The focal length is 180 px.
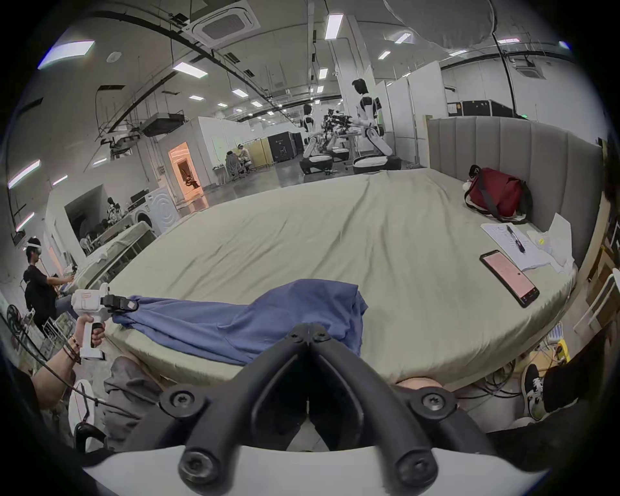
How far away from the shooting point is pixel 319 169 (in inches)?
143.77

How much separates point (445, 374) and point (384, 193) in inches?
27.11

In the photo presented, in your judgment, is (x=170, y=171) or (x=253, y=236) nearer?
(x=253, y=236)

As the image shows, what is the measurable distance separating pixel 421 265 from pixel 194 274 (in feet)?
1.978

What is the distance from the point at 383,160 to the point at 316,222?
7.318ft

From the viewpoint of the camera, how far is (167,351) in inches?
10.26

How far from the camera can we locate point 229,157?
5915mm

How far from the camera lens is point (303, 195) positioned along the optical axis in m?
0.913

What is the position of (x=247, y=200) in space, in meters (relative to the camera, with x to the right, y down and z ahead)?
(-0.411, -0.315, 1.133)

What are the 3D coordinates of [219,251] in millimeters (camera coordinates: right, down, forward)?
(-311, 12, 577)

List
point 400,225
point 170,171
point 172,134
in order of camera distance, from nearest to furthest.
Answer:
point 400,225
point 172,134
point 170,171

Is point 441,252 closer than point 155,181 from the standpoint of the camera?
Yes

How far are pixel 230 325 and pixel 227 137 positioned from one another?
8.831 m

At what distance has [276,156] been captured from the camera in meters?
7.435

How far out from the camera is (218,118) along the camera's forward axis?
607.9 cm

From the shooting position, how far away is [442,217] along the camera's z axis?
0.463 metres

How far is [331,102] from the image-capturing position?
6379 mm

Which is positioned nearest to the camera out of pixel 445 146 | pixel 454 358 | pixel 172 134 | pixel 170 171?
pixel 454 358

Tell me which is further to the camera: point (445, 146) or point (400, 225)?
point (445, 146)

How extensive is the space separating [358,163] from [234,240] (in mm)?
2332

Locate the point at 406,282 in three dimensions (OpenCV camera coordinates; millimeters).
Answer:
(181, 64, 311)

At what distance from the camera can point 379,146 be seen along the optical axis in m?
2.239

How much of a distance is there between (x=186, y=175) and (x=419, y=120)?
329.97 inches
